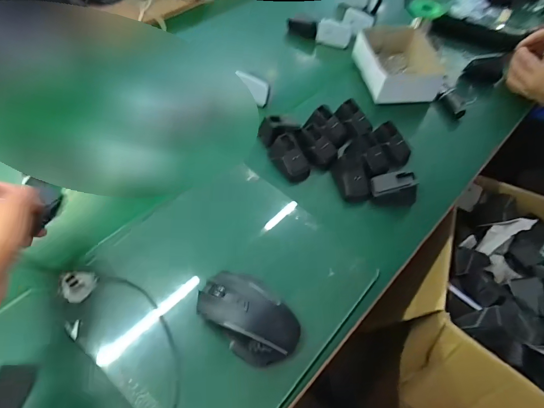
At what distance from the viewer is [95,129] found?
55.3 cm

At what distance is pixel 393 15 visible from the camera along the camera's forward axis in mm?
756

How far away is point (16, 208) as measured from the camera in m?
0.321

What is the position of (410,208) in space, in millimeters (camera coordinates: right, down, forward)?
(205, 7, 514)

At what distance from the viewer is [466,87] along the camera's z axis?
2.261ft

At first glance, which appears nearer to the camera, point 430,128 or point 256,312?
point 256,312

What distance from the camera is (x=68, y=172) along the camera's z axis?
49.0 cm

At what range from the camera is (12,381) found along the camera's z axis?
27.1 cm

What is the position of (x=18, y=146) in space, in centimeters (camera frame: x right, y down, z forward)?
(-34.1, -7.7, 46.5)

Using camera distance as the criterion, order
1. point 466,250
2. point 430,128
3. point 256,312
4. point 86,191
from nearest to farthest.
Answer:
point 256,312 < point 86,191 < point 466,250 < point 430,128

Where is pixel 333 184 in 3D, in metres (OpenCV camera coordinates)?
(0.093, -0.029, 0.526)

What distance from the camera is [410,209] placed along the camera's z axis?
0.516 m

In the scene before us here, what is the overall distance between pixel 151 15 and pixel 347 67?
0.430 m

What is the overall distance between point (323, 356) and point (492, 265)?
0.377m

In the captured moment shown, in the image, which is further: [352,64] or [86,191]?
[352,64]

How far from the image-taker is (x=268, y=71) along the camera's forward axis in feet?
2.431

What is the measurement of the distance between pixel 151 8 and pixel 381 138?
570mm

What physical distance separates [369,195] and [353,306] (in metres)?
0.164

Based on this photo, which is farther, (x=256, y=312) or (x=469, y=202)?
(x=469, y=202)

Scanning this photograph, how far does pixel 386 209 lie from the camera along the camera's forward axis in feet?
1.662

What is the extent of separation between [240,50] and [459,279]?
24.57 inches

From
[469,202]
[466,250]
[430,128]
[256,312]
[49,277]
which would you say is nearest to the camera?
[256,312]

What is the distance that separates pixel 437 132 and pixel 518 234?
23.0 centimetres
